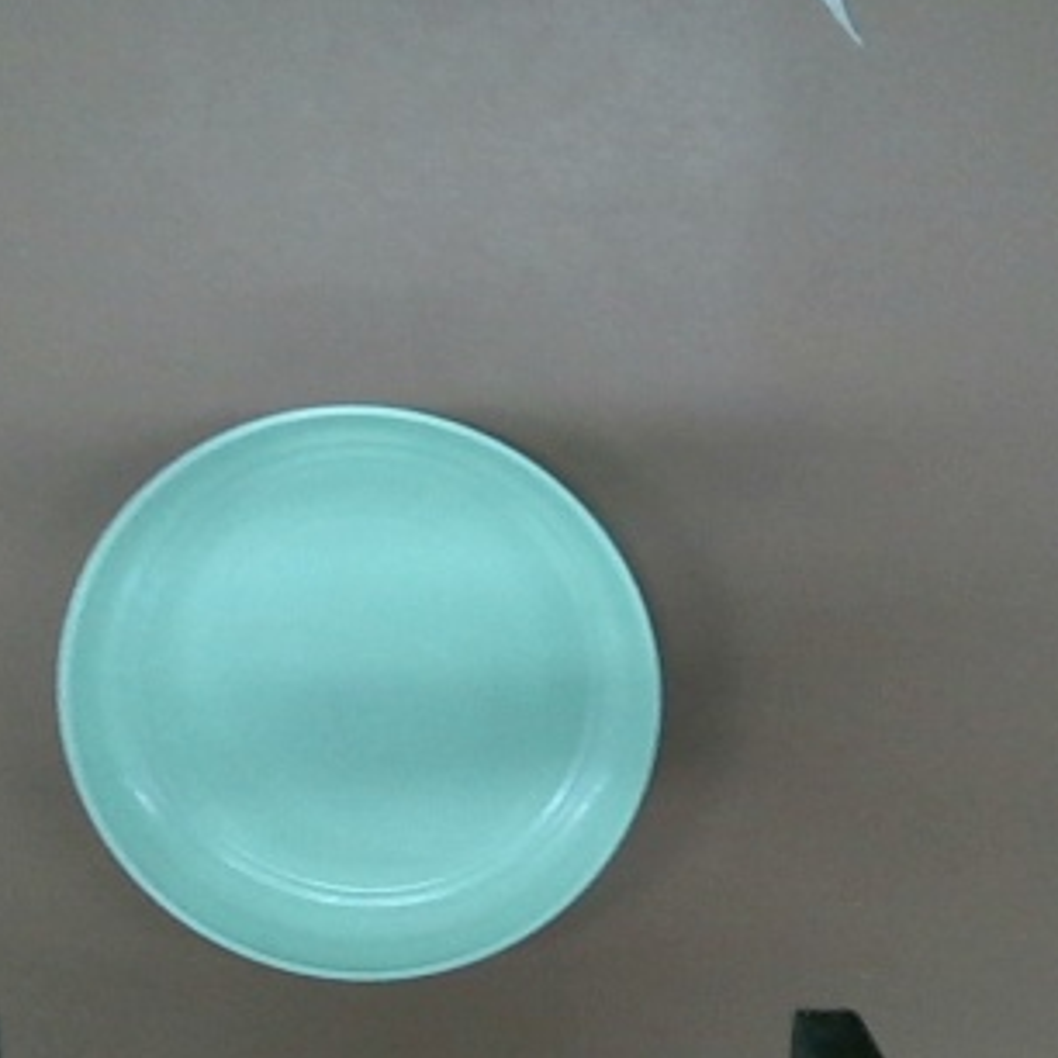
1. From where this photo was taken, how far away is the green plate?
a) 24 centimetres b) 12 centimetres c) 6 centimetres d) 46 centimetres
d
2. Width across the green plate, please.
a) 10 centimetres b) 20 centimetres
b
